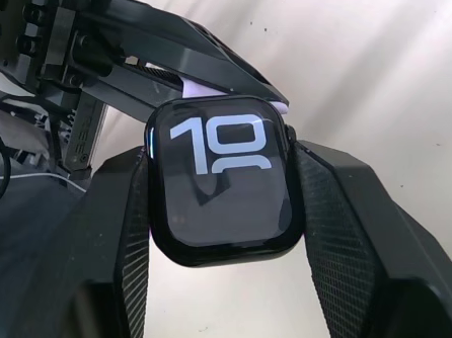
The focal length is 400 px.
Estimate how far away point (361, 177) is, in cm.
7.2
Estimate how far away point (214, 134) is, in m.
0.096
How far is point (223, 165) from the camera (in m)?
0.092
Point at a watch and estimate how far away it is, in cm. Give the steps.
Position in the image: (223, 180)
Opposite edges: (218, 97), (229, 263)
Apparent span = √((229 − 218)² + (263 − 97)²) = 166 px
True span ≈ 4.0 cm
Depth = focal length × true span ÷ apparent span = 400 × 4.0 ÷ 166 = 9.6 cm
